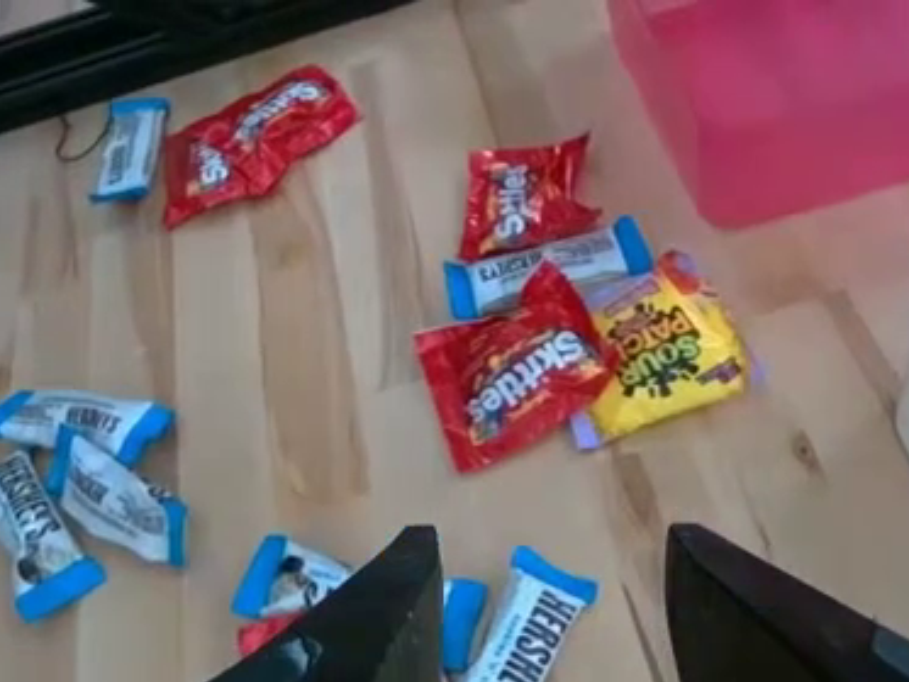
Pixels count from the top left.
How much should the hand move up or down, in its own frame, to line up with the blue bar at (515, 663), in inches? 5 inches down
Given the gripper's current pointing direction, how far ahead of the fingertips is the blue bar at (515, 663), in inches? 5 inches
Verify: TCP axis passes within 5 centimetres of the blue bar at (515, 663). no
